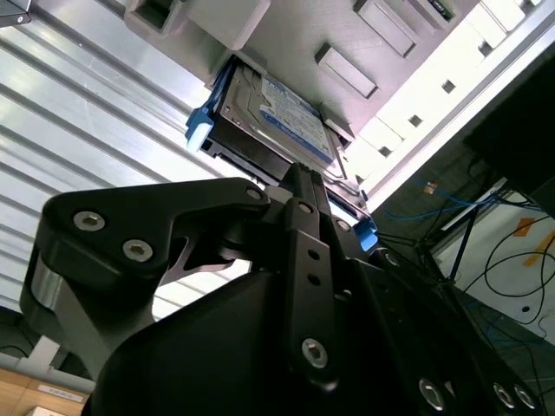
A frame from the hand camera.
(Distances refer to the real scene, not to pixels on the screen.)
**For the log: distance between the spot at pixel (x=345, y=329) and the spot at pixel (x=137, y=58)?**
291 mm

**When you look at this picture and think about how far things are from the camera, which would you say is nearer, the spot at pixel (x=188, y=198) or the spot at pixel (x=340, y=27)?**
The spot at pixel (x=188, y=198)

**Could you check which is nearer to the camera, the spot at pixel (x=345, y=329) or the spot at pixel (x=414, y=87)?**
The spot at pixel (x=345, y=329)

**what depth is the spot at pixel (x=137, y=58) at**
289 mm

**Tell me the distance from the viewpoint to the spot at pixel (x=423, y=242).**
1364 mm

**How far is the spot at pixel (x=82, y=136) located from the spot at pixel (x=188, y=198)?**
287 mm

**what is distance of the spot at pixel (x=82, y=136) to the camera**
327 mm

